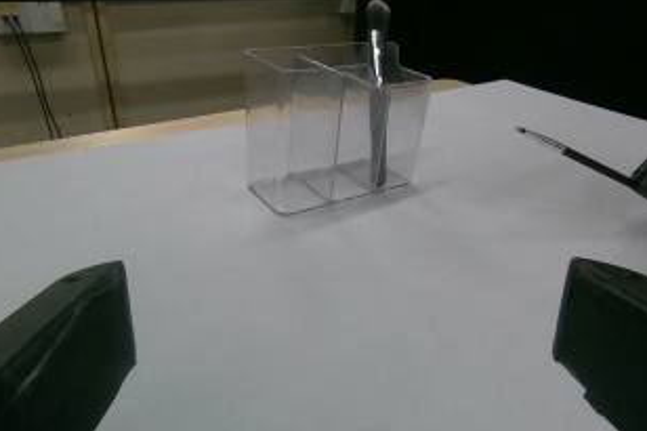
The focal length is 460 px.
Edge to edge, how wide is the organizer? Tell me briefly.
=> 0.13 meters or so.
